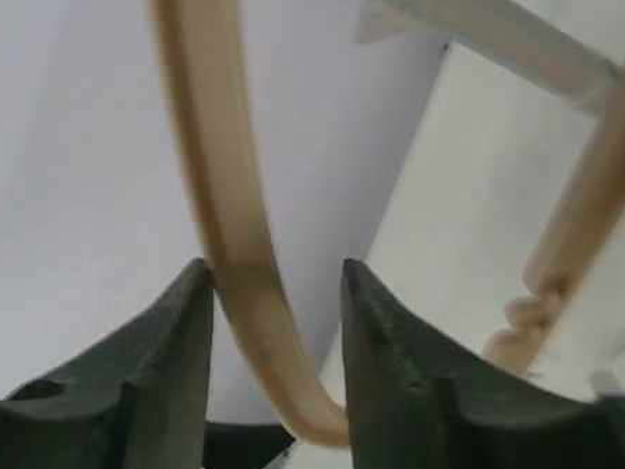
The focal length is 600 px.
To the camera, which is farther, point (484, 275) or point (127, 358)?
point (484, 275)

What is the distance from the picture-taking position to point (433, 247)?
698 millimetres

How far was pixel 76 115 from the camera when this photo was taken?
0.686m

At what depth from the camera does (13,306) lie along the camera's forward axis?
0.715 m

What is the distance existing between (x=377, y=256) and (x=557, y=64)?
569 mm

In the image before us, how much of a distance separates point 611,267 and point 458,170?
23.4 cm

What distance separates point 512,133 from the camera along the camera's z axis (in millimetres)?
636

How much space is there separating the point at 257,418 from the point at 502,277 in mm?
454

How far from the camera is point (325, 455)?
76.2 centimetres

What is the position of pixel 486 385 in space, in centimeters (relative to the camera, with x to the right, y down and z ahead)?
(2.1, 1.9, 7.7)

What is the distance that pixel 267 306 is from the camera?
0.144m

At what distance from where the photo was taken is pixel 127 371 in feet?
0.262

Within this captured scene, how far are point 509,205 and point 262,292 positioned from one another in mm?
517

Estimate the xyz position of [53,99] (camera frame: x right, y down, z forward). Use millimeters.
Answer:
(-299, -155, 672)

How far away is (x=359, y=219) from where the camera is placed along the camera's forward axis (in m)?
0.873

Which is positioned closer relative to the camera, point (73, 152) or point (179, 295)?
point (179, 295)

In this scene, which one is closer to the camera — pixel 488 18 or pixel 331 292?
pixel 488 18

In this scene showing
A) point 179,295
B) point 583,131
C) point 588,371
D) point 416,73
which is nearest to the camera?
point 179,295

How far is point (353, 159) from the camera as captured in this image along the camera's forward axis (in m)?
0.846

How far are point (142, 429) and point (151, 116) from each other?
0.697m

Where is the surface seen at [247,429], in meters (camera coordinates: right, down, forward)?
(-0.054, 0.160, 0.503)

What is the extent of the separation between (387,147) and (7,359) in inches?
22.46

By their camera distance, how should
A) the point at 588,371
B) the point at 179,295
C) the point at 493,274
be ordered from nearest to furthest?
the point at 179,295, the point at 588,371, the point at 493,274
